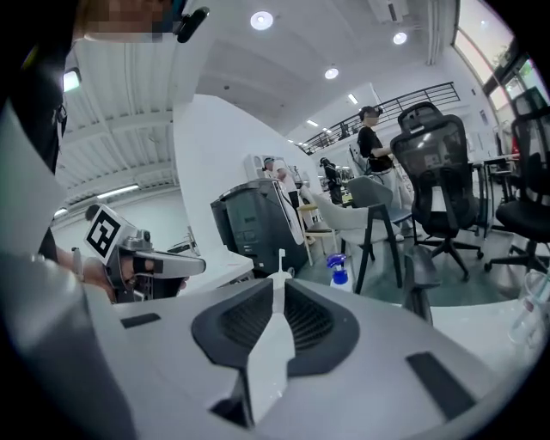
Depth reading at point (x=286, y=216) in cm? Just the number. -> 134
Let me know the depth of point (x=248, y=100). (in cm) Just the number. -> 442
How far away does point (x=266, y=110) sit from the point where this was shot in cm? Just the number. -> 504
What's the distance from my viewpoint to point (x=236, y=110) in cm? Just the number. -> 273
Along the viewing direction, how far away is point (x=265, y=147) in cm? Just the number. -> 311
Which has the larger depth value, point (x=259, y=192) or point (x=262, y=160)? -> point (x=262, y=160)
